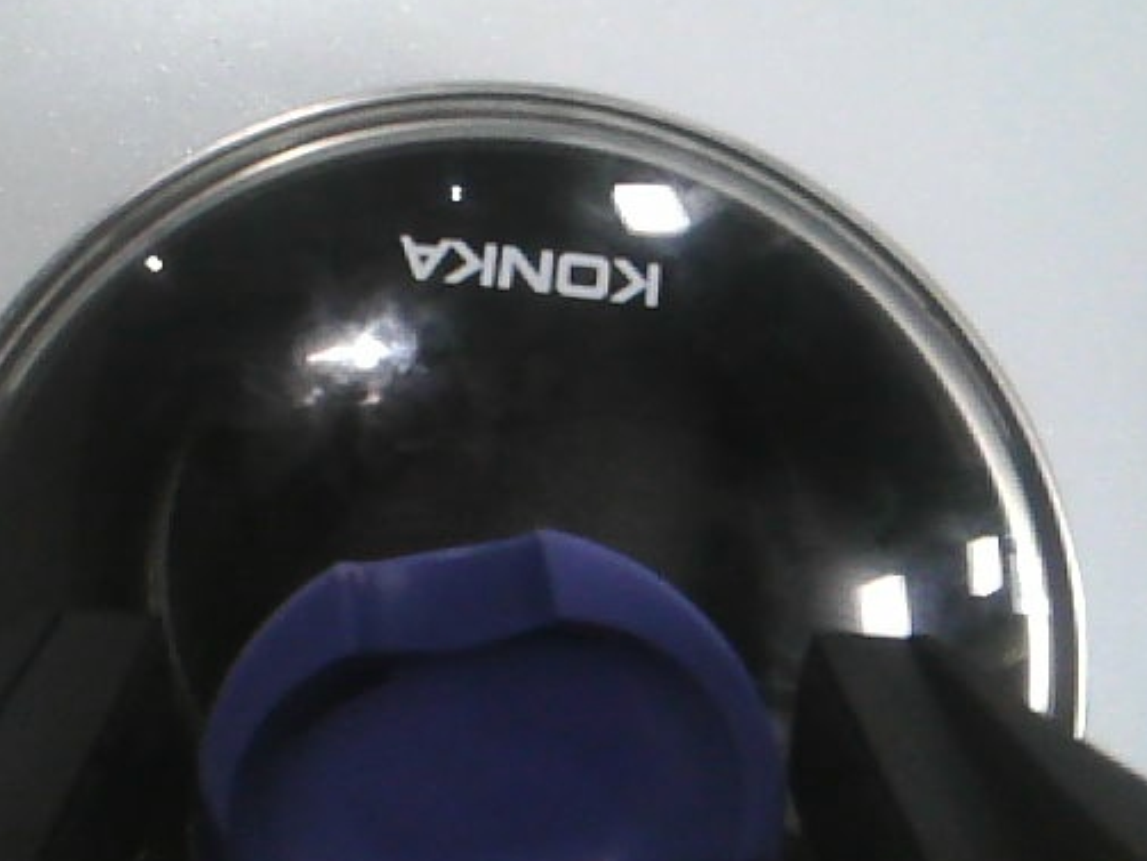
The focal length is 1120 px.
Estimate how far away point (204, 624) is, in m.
0.161
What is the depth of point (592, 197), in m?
0.156
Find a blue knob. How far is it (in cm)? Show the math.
Pixel: (490, 773)
Edges: (202, 786), (782, 786)
Size in the image = 782 - 202 = 580 px
Actual size ≈ 6.0 cm
Depth = focal length × actual size / size in the image = 1120 × 6.0 / 580 = 11.6 cm
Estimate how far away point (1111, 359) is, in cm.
24.7
